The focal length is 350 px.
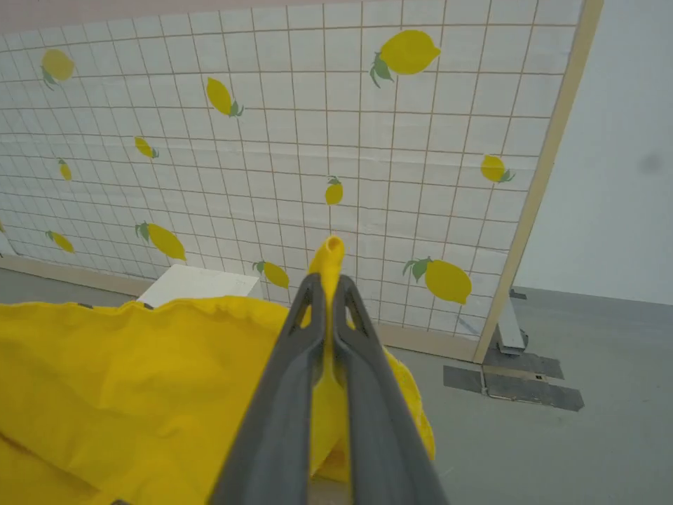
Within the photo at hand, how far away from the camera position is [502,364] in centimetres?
71.4

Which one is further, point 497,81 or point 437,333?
point 437,333

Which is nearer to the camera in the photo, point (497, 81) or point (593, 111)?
point (497, 81)

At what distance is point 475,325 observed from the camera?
0.653m

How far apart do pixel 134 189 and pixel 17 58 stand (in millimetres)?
297

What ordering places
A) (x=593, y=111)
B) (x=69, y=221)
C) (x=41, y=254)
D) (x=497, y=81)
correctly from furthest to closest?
1. (x=41, y=254)
2. (x=69, y=221)
3. (x=593, y=111)
4. (x=497, y=81)

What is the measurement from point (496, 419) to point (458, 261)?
0.289 metres

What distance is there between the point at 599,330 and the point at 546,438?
31.5cm

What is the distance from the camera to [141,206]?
694mm

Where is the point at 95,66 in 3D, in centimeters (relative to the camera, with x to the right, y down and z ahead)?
(-40.0, -30.9, 54.1)

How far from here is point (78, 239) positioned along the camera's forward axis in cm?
81.1

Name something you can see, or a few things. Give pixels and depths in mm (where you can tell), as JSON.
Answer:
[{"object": "tiled panel", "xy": [287, 141], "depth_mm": 542}, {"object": "garment", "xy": [77, 379]}, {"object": "grey floor", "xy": [602, 421], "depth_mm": 614}, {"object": "white box", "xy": [195, 284], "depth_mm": 720}]

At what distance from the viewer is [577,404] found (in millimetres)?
644

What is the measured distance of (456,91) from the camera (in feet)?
1.475

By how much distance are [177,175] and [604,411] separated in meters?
0.883

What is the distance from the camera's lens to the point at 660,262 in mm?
692

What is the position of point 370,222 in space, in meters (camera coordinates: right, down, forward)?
(0.057, -0.049, 0.588)

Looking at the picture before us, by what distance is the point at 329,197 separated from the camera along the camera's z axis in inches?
22.87
